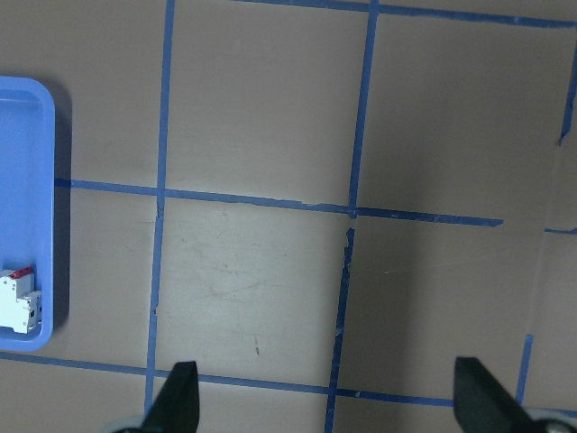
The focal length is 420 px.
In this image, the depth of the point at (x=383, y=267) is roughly 20.7in.
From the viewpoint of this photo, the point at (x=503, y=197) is 20.1in away.
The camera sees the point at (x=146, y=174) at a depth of 20.5in.
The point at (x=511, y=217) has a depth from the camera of 20.2in.
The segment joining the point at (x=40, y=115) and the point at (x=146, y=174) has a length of 5.8in.
